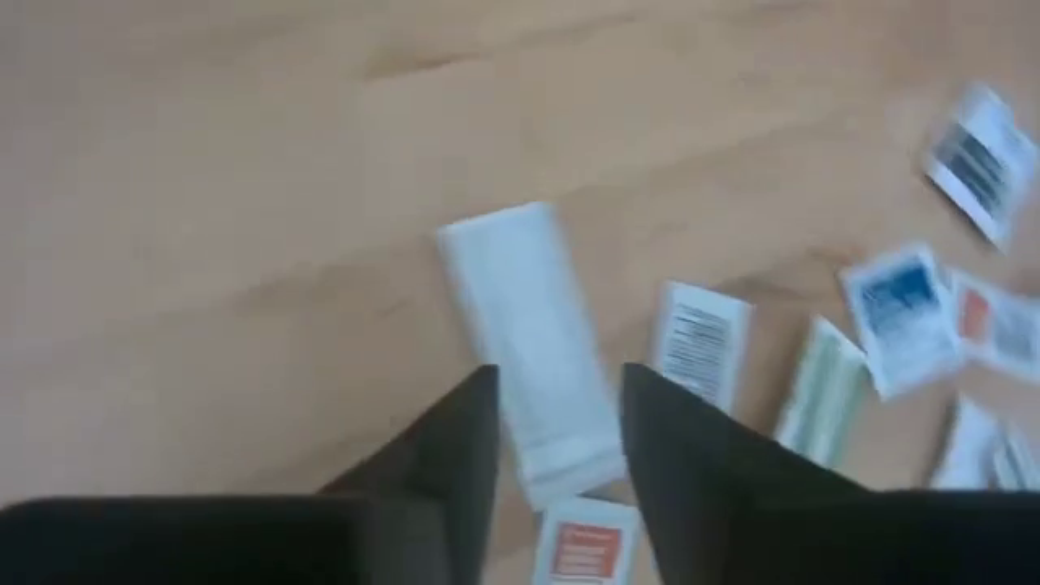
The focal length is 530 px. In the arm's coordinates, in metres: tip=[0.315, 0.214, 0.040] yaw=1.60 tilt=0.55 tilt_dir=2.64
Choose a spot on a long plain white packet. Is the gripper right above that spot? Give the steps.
Long plain white packet: at (528, 348)
Where the gripper would land: (504, 375)
Gap right in the picture ≈ 0.007 m
Gap up in the picture ≈ 0.008 m
Picture right, in the arm's axes = (cos(yaw), sin(yaw)) = (cos(1.60), sin(1.60)) = (-0.029, 1.000)
Picture up, in the arm's axes = (-sin(yaw), cos(yaw)) = (-1.000, -0.029)
Move = gap right × picture right + gap up × picture up = 0.007 × (-0.029, 1.000) + 0.008 × (-1.000, -0.029) = (-0.008, 0.007) m
New position = tip + move = (0.315, 0.214) + (-0.008, 0.007) = (0.307, 0.221) m
Length of the move = √((-0.008)² + 0.007²) = 0.011 m
Lined up (within 0.02 m)? 0.011 < 0.02, so yes
